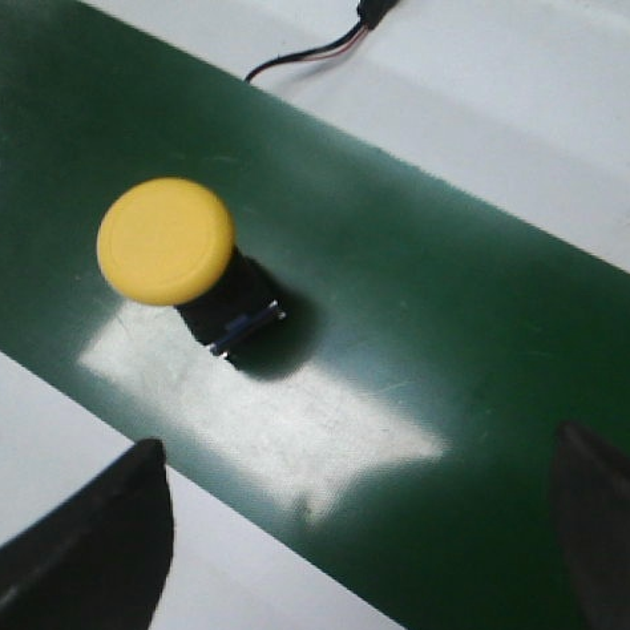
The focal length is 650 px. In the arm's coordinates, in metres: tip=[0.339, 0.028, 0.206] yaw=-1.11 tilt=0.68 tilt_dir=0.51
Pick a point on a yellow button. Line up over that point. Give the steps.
Yellow button: pixel (166, 233)
Where the gripper would land: (382, 500)
Offset right in the picture ≈ -0.053 m
Offset up in the picture ≈ 0.068 m
Picture right, in the arm's axes = (cos(yaw), sin(yaw)) = (cos(-1.11), sin(-1.11)) = (0.445, -0.896)
Picture up, in the arm's axes = (-sin(yaw), cos(yaw)) = (0.896, 0.445)
Move = offset right × picture right + offset up × picture up = -0.053 × (0.445, -0.896) + 0.068 × (0.896, 0.445) = (0.037, 0.078) m
New position = tip + move = (0.339, 0.028) + (0.037, 0.078) = (0.376, 0.106) m
Length of the move = √(0.037² + 0.078²) = 0.086 m
Lined up before the move (within 0.02 m)? 0.086 ≥ 0.02, so no
